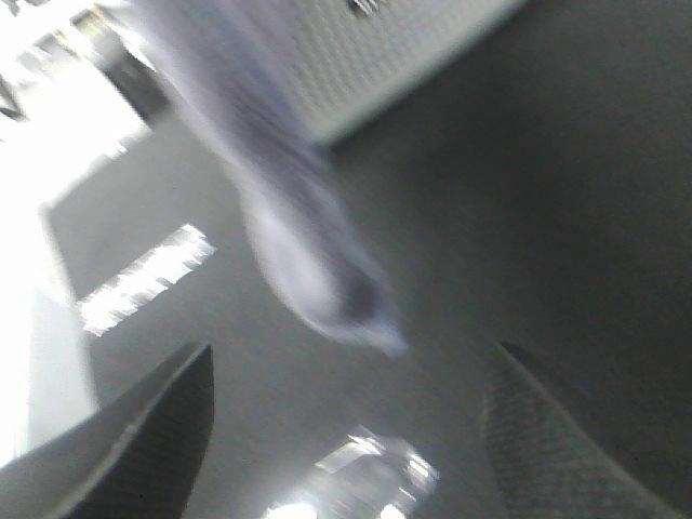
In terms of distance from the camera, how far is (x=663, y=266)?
279mm

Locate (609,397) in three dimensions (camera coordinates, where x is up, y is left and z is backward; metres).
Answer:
(-0.071, -0.119, -0.246)

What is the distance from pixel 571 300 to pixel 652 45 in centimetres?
23.4

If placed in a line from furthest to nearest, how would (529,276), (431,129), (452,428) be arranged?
1. (431,129)
2. (529,276)
3. (452,428)

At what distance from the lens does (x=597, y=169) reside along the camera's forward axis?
1.121ft

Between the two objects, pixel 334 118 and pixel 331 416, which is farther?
pixel 334 118

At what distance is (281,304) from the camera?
37.7 centimetres

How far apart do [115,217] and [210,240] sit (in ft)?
0.534

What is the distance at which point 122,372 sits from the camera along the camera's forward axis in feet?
1.310

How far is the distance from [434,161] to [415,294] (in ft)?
0.417

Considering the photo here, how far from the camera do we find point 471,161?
1.302 feet

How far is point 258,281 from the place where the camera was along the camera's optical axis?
404 mm

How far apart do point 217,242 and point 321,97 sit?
0.507 ft

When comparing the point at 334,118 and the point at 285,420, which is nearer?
the point at 285,420

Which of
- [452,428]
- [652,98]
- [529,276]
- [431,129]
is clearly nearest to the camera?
[452,428]

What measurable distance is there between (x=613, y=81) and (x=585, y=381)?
24.0 cm

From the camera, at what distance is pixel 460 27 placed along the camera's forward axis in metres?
0.506

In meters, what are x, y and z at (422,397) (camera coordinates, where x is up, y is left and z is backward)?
(-0.082, -0.040, -0.284)

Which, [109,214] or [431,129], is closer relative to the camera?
[431,129]

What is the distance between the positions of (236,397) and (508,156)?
246mm

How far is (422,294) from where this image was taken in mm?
331

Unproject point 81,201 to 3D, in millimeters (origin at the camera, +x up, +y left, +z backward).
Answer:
(45, 306, -630)

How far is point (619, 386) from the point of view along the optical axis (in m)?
0.248
